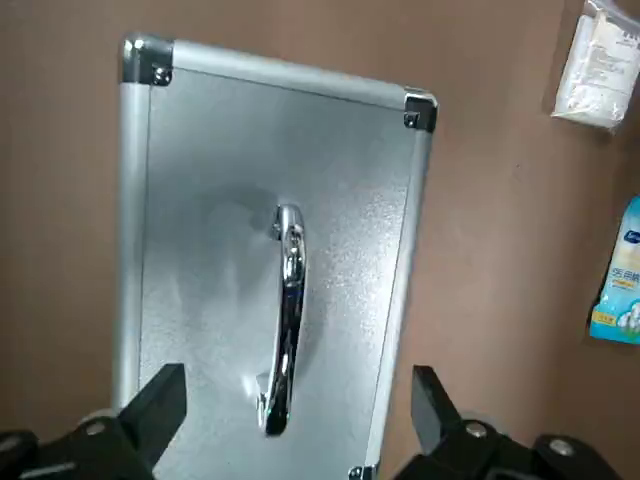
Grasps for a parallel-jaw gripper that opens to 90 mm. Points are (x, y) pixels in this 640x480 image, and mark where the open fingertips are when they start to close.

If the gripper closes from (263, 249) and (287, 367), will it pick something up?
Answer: No

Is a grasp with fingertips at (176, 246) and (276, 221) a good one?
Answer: No

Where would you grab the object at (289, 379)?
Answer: [[242, 313], [310, 316]]

